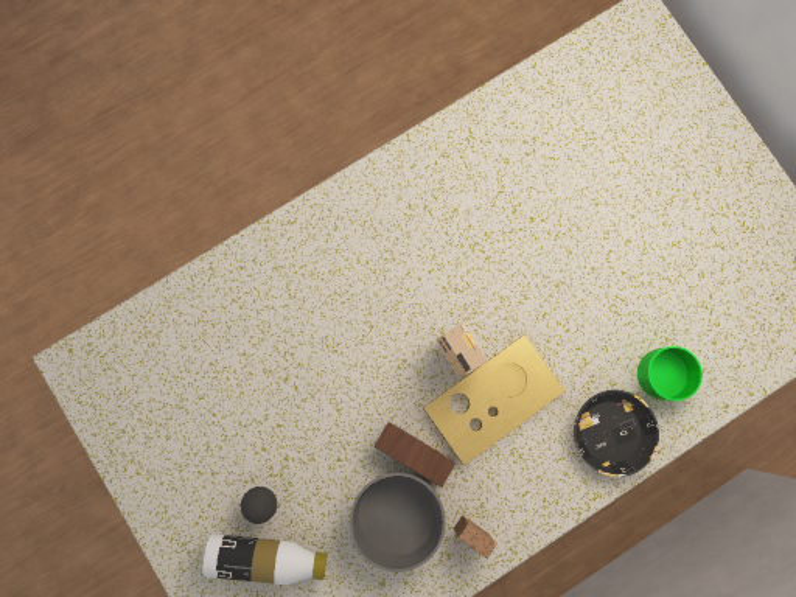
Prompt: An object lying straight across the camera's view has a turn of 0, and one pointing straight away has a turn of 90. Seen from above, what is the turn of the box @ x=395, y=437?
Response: 31°

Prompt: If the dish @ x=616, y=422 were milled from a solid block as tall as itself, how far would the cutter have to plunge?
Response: 21 millimeters

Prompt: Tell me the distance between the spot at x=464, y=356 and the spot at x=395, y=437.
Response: 136 millimeters

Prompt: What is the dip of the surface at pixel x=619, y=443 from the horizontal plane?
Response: 0°

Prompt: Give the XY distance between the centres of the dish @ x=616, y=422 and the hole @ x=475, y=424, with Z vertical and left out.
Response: 169 millimeters

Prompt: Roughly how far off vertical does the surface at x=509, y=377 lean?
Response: 90°

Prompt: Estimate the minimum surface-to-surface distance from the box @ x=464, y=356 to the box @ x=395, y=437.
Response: 91 millimeters

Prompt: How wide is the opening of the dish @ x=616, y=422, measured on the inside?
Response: 98 millimeters

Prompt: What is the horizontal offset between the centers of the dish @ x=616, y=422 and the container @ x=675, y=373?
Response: 98 millimeters

